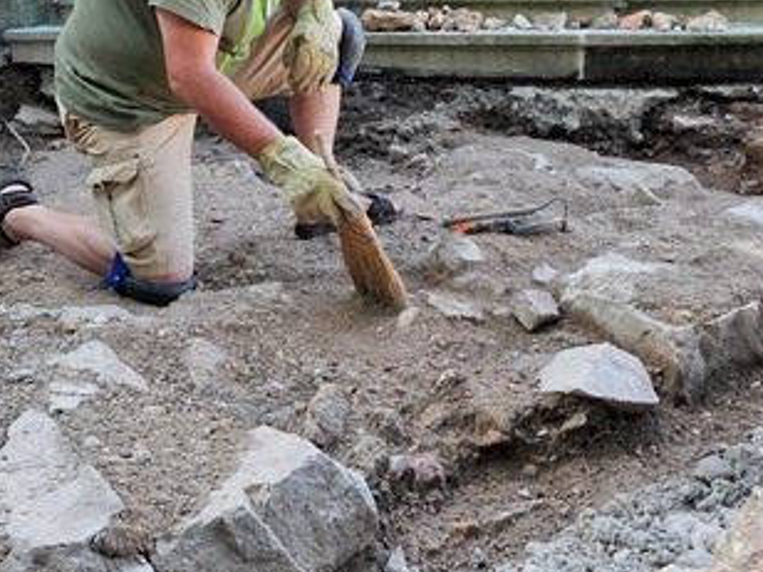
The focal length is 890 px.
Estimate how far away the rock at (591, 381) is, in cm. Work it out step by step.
Edges: (539, 372), (659, 399)
Real span ≈ 25.8 cm
Apparent span = √((659 - 539)² + (399 - 372)²) = 123 px
Depth = focal length × real span / apparent span = 890 × 25.8 / 123 = 186.7 cm
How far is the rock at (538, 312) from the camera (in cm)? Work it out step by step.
Edges: (510, 310), (560, 310)
Real span ≈ 12.2 cm
Apparent span = 560 - 510 = 50 px
Depth = focal length × real span / apparent span = 890 × 12.2 / 50 = 217.2 cm
